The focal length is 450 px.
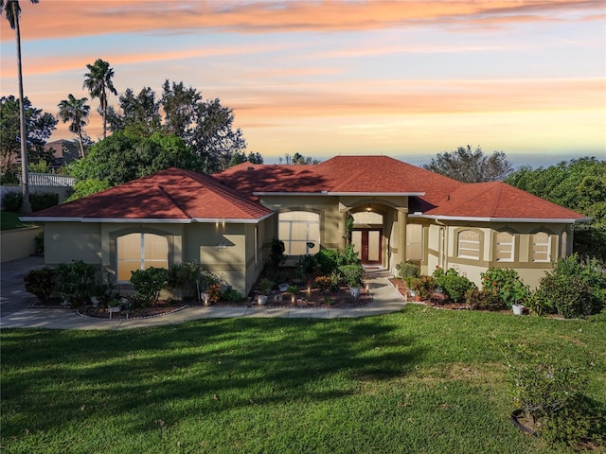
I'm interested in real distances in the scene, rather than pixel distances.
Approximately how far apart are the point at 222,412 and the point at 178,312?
756 cm

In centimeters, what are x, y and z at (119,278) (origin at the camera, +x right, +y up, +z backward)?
(-670, -189, -1658)

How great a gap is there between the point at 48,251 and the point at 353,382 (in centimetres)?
1317

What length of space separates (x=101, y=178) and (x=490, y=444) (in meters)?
27.2

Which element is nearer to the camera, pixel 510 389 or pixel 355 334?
pixel 510 389

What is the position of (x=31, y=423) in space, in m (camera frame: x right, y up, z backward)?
(-4.58, -3.32, -7.65)

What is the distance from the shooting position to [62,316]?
14523 mm

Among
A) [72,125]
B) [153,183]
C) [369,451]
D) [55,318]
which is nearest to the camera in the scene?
[369,451]

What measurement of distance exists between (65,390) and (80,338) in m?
3.54

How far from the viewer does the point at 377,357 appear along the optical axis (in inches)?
428

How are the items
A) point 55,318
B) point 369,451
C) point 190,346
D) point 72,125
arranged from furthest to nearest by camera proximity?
point 72,125 > point 55,318 > point 190,346 > point 369,451

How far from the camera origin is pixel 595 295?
1570 cm

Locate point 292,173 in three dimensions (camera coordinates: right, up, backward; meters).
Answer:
(-0.62, 3.06, -25.88)

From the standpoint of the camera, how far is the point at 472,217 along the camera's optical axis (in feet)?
58.5

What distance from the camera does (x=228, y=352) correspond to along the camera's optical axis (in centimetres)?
1111

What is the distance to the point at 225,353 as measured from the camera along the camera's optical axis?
36.2ft

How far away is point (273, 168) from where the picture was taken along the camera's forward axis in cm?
2794

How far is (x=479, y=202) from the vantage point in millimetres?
19000

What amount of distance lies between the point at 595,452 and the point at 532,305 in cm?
946

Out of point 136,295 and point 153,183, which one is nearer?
point 136,295

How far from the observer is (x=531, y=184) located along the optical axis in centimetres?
2875

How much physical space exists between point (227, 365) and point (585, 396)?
709 centimetres

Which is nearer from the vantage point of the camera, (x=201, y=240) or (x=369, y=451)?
(x=369, y=451)
